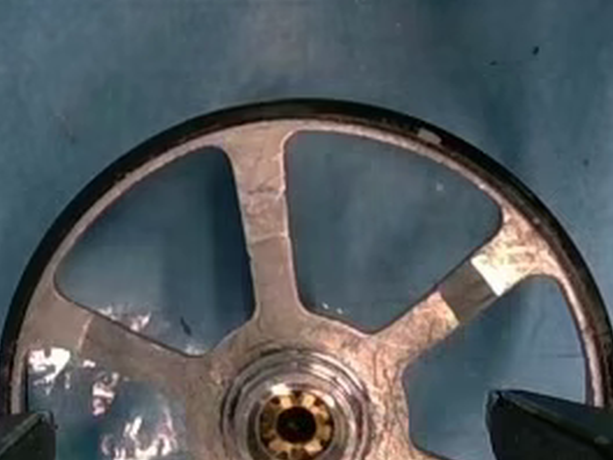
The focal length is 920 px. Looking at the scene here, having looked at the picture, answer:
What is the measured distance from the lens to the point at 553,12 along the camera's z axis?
0.14 metres

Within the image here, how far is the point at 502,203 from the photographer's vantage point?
125mm

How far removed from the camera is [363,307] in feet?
0.46

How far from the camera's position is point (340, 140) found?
138 mm

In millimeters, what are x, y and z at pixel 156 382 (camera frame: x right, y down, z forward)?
(-21, 21, 124)

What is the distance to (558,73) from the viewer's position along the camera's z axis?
0.461 ft

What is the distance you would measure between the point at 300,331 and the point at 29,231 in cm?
4.2

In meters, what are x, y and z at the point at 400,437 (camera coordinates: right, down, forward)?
(0.012, 0.028, 0.123)

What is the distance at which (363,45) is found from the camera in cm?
13.2

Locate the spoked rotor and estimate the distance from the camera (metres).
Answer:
(307, 400), 0.121 metres

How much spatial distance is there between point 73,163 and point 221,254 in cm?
2.5

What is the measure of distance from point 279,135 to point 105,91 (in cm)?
2.5

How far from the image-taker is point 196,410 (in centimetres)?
12.2

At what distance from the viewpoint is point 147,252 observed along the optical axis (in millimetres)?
134
